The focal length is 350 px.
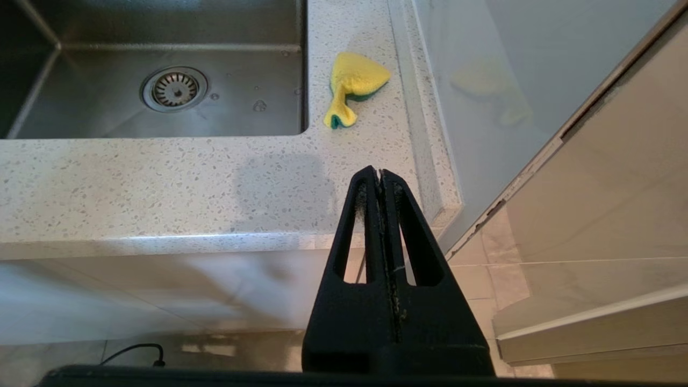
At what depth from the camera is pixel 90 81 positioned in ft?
2.066

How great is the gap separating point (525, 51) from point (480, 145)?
0.234 feet

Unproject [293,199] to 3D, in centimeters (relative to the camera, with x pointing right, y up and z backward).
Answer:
(-4.5, -0.4, -30.3)

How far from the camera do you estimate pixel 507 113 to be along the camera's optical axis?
20.3cm

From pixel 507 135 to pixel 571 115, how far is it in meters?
0.053

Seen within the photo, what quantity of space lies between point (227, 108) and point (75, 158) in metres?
0.339

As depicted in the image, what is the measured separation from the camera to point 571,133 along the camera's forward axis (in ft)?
0.524

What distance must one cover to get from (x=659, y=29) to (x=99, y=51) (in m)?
0.827

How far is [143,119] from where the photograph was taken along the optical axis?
0.601 m

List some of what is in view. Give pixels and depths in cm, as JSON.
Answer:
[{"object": "sponge", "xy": [355, 86], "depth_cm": 35.0}]

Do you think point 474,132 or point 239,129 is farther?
point 239,129

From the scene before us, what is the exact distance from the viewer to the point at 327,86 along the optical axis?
0.371 m

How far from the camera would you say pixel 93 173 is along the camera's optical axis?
30.2cm

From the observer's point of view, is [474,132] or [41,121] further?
[41,121]

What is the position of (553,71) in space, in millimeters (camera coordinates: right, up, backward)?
(97, 58, -160)

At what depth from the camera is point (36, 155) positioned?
1.004ft

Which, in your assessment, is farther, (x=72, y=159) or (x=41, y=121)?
(x=41, y=121)

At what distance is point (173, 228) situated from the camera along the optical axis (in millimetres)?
284
